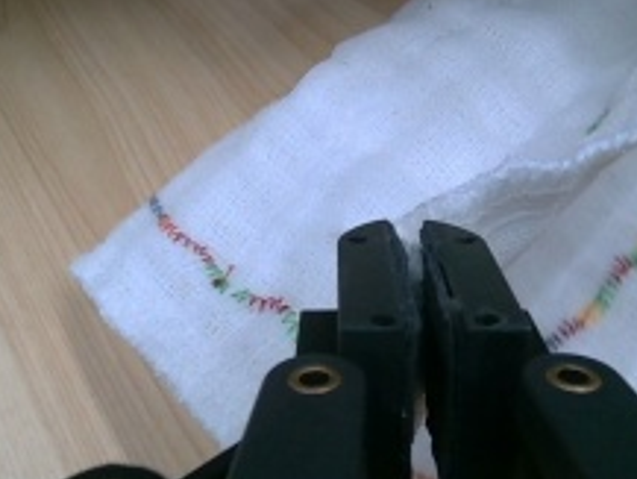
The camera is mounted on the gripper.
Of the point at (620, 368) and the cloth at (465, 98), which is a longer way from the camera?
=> the cloth at (465, 98)
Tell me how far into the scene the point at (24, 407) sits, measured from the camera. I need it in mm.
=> 163 mm
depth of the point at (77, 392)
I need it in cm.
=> 16.5 cm
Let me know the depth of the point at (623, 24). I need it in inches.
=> 9.2 in
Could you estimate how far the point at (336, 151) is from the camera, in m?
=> 0.204 m
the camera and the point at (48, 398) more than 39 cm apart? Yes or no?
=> no
